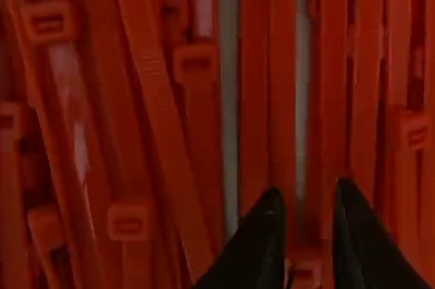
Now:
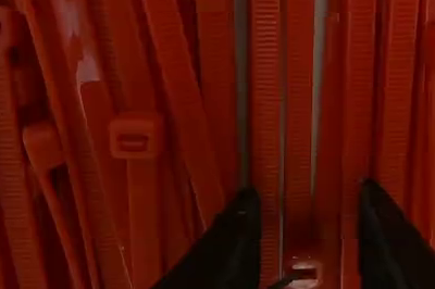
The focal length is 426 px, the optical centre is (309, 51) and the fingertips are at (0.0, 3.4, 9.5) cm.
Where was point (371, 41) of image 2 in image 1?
[341, 127]
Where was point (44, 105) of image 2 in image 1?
[49, 189]
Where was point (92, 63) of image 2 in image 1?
[94, 152]
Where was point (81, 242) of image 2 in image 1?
out of view
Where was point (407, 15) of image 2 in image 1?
[372, 104]
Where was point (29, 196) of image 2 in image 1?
[31, 275]
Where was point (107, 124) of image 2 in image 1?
[105, 208]
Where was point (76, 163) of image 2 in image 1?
[76, 243]
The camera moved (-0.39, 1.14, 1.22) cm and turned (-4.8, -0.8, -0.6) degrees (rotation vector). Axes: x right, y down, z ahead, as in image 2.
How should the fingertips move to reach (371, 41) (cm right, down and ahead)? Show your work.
In image 1: (341, 127)
Lens distortion: small
Corrected for the turn = (341, 127) rotated by (4.8, 0.8, 0.6) degrees = (346, 91)
Parallax in y = 91 − 41 = 50 px
Pixels from centre = 91 − 51 = 40 px
Depth = (focal length × move down − pixels from centre × move ahead) / parallax = (426 × 1.14 − 40 × 1.22) / 50 = (485.64 − 48.8) / 50 = 436.84 / 50 = 8.7 cm
Right of the camera = (x − centre x) × depth / focal length = (371 − 309) × 8.7 / 426 = 1.3 cm
Down from the camera = (y − centre y) × depth / focal length = (41 − 51) × 8.7 / 426 = -0.2 cm
Offset = (right, down, depth) − fingertips = (1.3, -0.2, 8.7) − (0.0, 3.4, 9.5) = (1.3, -3.6, -0.8) cm
Between the fingers? no
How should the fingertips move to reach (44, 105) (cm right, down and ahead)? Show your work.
In image 1: (49, 189)
Lens distortion: small
Corrected for the turn = (49, 189) rotated by (4.8, 0.8, 0.6) degrees = (62, 147)
Parallax in y = 147 − 105 = 42 px
Pixels from centre = 147 − 51 = 96 px
Depth = (focal length × move down − pixels from centre × move ahead) / parallax = (426 × 1.14 − 96 × 1.22) / 42 = (485.64 − 117.12) / 42 = 368.52 / 42 = 8.8 cm
Right of the camera = (x − centre x) × depth / focal length = (44 − 309) × 8.8 / 426 = -5.5 cm
Down from the camera = (y − centre y) × depth / focal length = (105 − 51) × 8.8 / 426 = 1.1 cm
Offset = (right, down, depth) − fingertips = (-5.5, 1.1, 8.8) − (0.0, 3.4, 9.5) = (-5.5, -2.3, -0.7) cm
Between the fingers? no
